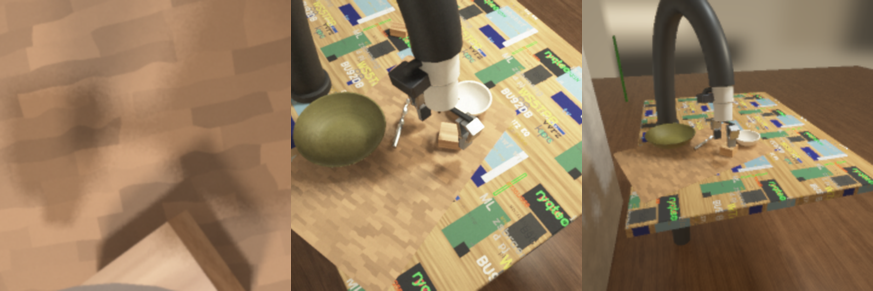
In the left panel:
What's the depth to the spot at <12, 288>? Report lengths in inches. A rough figure will do. Digits only.
7
What distance separates the spot at <30, 165> from the camera? Report lengths in inches. A rough figure will do. Digits only.
7
Estimate the distance between the camera and the spot at <119, 153>. Report lengths in inches. A rough figure will do. Digits only.
7
